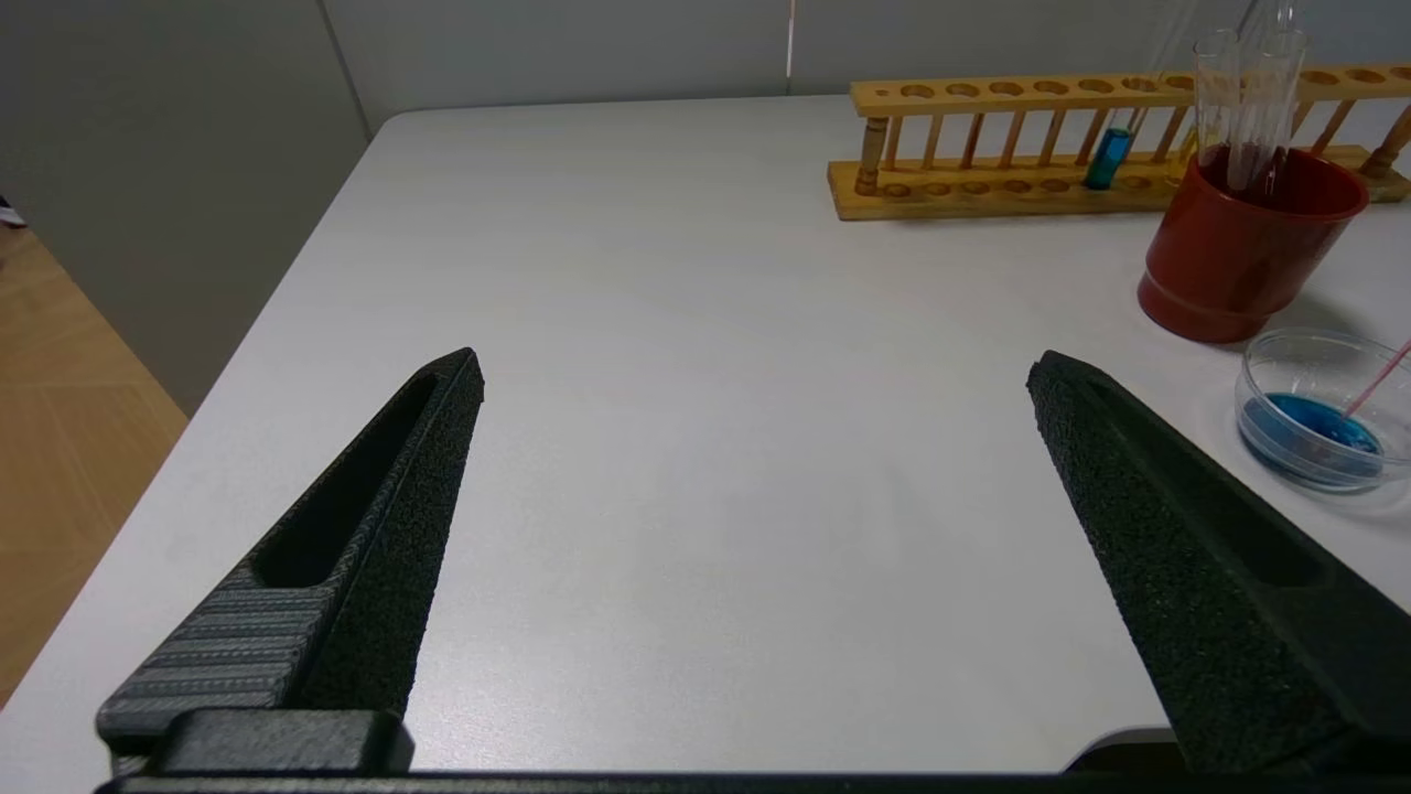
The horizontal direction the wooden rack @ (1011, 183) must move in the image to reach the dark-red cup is right.
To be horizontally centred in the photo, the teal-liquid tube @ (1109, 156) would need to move left.
